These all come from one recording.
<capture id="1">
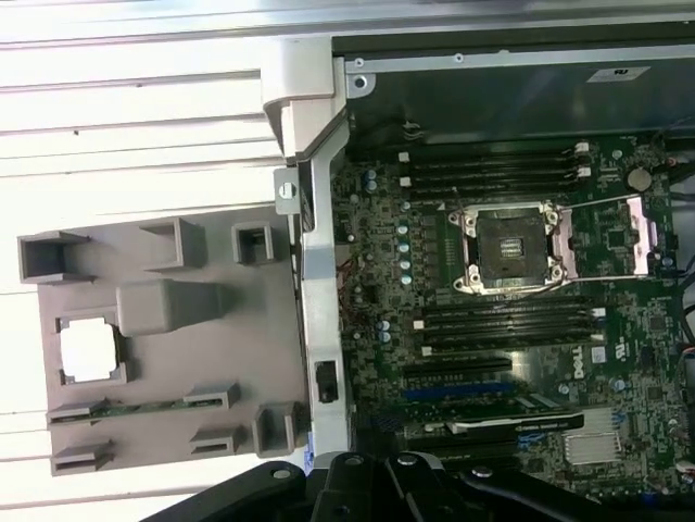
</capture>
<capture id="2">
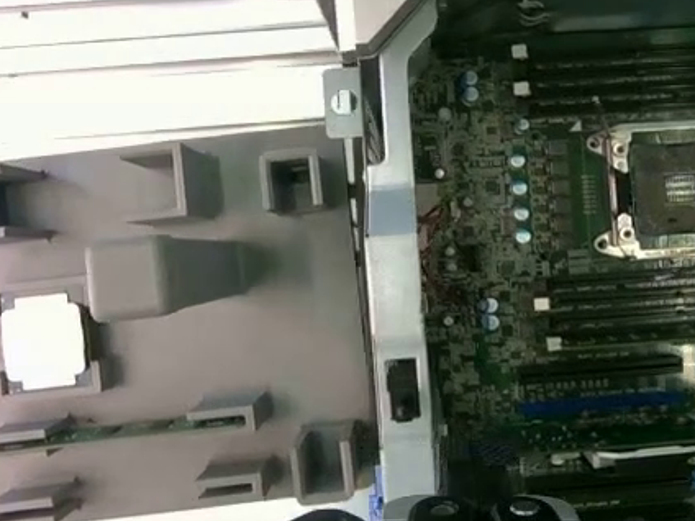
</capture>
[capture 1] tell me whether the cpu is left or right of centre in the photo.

Left

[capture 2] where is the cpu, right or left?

Left

